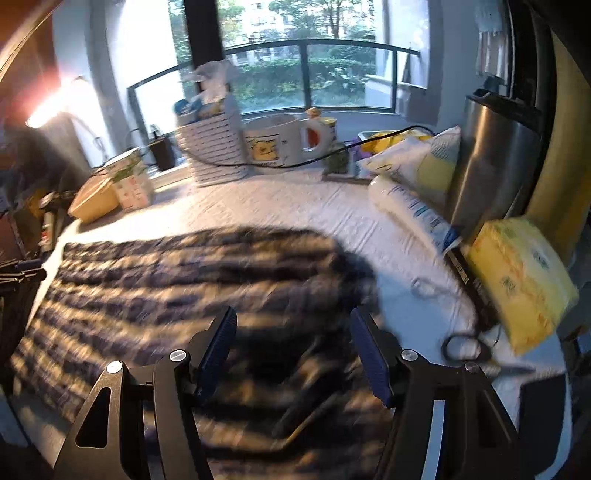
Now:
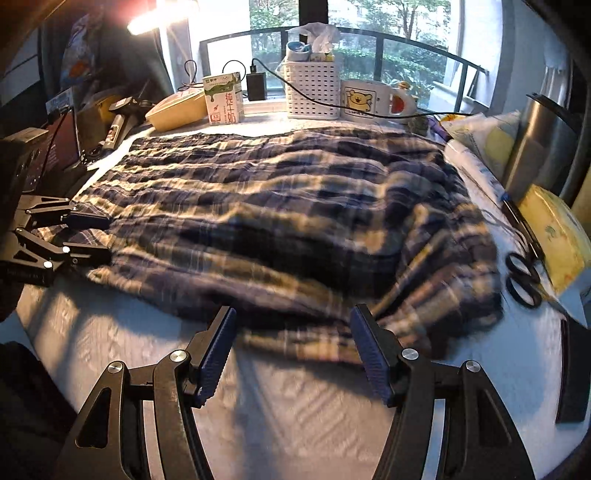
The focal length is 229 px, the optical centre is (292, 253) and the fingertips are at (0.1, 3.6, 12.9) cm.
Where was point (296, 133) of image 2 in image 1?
[183, 246]
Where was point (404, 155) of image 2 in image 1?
[296, 260]
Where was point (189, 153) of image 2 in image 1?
[103, 274]
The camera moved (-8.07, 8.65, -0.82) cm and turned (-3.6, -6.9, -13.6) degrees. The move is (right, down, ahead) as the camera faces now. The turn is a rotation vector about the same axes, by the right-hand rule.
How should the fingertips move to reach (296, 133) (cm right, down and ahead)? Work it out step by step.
Match in image 1: (183, 246)
Lens distortion: too large to triangulate
Depth by eye: about 21.7 cm
Right of the camera: about 0.4 cm
Down from the camera: about -12.7 cm
Offset = (right, down, depth) - fingertips = (0.4, -12.7, 21.7) - (0.1, 3.6, 12.9) = (0.3, -16.3, 8.8) cm
Between the fingers? no
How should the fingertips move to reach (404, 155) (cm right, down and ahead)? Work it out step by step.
Match in image 1: (296, 260)
Lens distortion: too large to triangulate
Depth by eye: about 16.5 cm
Right of the camera: about 9.5 cm
Down from the camera: about -8.4 cm
Offset = (right, down, depth) - fingertips = (9.5, -8.4, 16.5) - (0.1, 3.6, 12.9) = (9.4, -12.0, 3.6) cm
Between the fingers? no
